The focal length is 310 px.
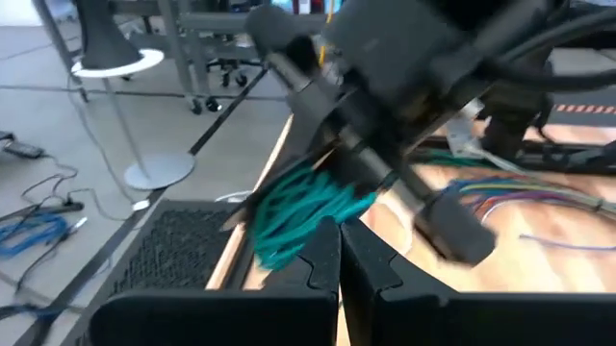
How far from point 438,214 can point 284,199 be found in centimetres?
7.3

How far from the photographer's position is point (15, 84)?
9.800 ft

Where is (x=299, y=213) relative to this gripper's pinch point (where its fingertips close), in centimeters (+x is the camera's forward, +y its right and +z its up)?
(2.5, -1.5, 0.3)

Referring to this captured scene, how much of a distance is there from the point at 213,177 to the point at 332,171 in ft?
5.605

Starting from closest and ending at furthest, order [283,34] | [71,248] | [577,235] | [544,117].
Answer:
[283,34] < [577,235] < [544,117] < [71,248]

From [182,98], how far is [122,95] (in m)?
0.586

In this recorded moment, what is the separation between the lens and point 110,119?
239.1cm

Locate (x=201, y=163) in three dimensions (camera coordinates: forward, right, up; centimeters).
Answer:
(188.5, -65.9, 7.4)

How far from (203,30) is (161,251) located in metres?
1.917

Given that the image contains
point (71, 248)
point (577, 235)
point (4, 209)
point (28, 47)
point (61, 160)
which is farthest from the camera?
point (28, 47)

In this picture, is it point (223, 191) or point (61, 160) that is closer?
point (223, 191)

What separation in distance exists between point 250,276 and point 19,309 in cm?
132.8

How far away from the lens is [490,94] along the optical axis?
1.518ft

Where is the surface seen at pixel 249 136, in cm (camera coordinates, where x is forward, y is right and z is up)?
(212.9, -41.5, 26.7)

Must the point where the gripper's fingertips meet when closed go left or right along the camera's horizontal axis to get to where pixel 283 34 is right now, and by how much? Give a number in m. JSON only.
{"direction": "left", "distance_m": 0.025}

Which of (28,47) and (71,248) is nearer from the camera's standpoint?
(71,248)

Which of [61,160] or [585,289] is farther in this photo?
[61,160]

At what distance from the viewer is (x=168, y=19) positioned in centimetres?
210.6

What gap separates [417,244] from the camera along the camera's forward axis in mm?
403

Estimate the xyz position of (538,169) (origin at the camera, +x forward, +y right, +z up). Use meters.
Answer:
(0.508, 0.375, 0.011)

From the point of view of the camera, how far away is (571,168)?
0.498 metres

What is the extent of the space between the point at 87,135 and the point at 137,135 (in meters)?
0.370

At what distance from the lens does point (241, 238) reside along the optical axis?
400 mm

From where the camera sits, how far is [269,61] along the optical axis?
185 millimetres

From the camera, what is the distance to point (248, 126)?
2.258 metres

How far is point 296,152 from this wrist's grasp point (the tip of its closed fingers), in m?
0.074

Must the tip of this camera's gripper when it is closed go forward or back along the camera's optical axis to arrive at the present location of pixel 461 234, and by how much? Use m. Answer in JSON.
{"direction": "forward", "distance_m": 0.032}
